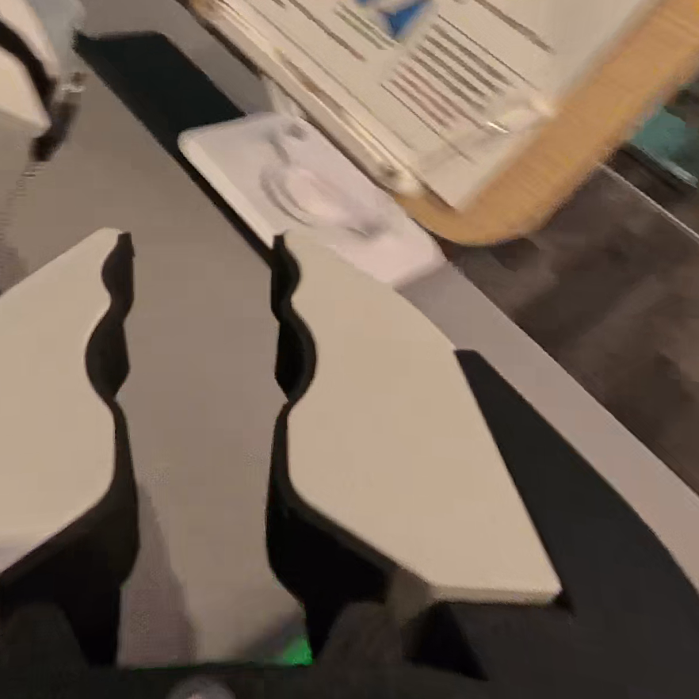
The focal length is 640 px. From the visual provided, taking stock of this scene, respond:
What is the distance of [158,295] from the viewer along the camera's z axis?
447mm

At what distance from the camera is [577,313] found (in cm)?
201.5

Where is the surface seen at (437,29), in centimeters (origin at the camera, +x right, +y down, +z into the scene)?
(5.2, -20.0, 39.8)

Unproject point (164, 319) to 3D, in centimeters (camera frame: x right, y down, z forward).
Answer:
(-13.4, -2.1, 43.8)

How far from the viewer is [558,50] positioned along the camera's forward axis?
0.375 metres

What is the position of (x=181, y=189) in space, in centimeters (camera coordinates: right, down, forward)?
(-14.7, -13.8, 52.2)

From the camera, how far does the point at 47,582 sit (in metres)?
0.065

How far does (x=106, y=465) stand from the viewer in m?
0.074

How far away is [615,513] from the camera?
0.268 ft

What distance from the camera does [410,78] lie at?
0.409m

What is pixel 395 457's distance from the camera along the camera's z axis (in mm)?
82

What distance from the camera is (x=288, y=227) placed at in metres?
0.549
